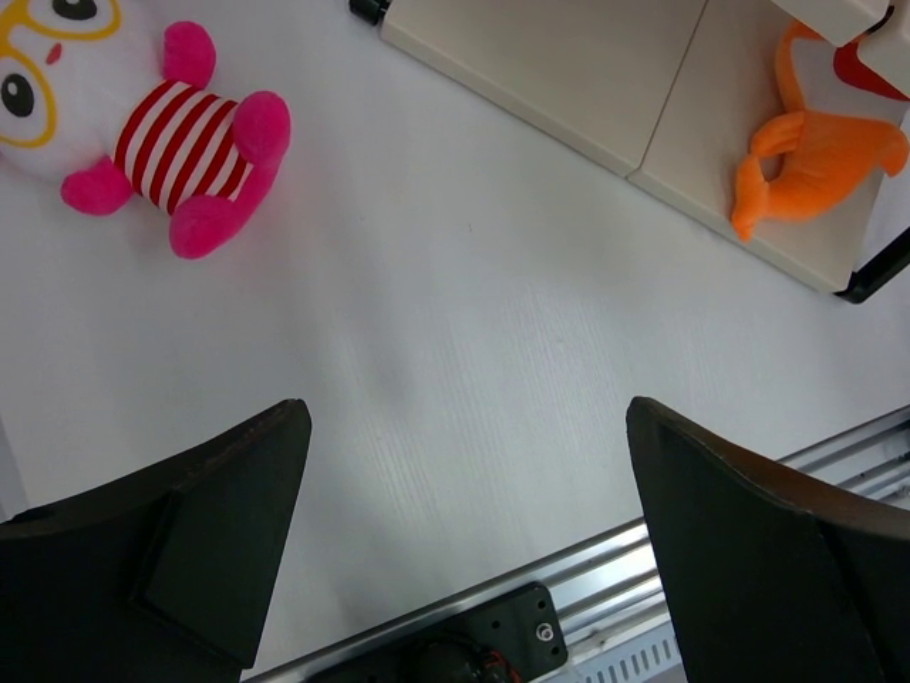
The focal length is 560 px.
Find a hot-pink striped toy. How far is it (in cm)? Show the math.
Pixel: (194, 143)
Endpoints: (83, 212), (165, 29)
Apparent size = √((165 − 83)² + (212 − 29)²) = 201 px
Physical size ≈ 12.8 cm
Distance = focal length × physical size / apparent size = 560 × 12.8 / 201 = 35.7 cm
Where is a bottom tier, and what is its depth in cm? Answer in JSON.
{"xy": [569, 71], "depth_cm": 44.2}
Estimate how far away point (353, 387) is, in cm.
41.9
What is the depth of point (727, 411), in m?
0.50
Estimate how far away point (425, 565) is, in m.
0.43
